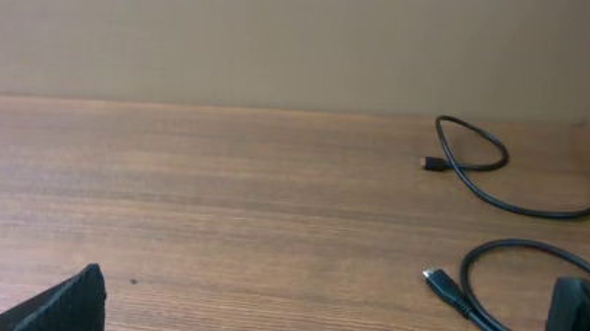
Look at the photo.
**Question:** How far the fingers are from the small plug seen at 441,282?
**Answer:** 0.273 m.

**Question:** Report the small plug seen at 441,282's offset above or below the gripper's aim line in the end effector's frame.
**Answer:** 0.176 m down.

